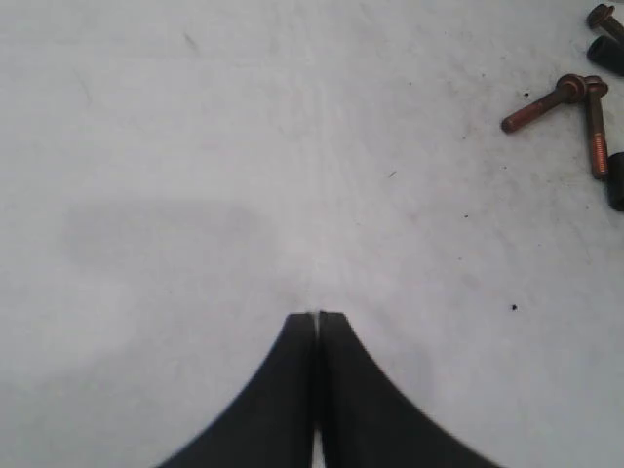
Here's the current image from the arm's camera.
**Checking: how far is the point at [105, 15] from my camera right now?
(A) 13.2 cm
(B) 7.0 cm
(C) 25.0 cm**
(C) 25.0 cm

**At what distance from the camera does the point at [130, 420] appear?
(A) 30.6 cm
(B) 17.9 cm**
(B) 17.9 cm

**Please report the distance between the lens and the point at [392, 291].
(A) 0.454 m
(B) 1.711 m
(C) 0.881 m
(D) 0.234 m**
(D) 0.234 m

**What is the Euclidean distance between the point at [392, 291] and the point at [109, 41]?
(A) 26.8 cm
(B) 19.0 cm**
(B) 19.0 cm

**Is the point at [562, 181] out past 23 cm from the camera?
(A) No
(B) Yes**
(B) Yes

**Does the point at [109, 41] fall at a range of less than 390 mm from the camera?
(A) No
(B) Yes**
(B) Yes

